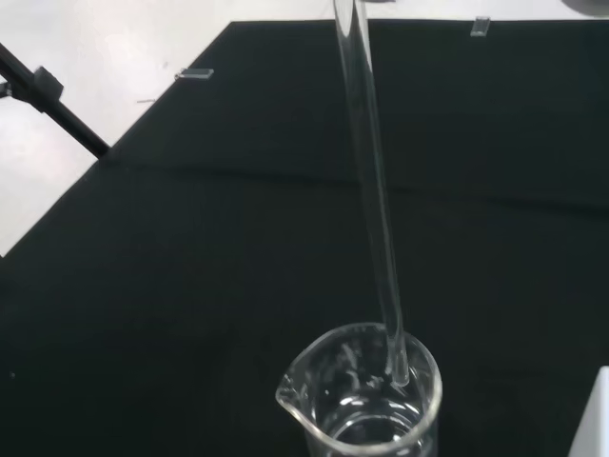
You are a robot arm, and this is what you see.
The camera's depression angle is 42 deg.
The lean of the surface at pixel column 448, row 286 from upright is 90 deg.
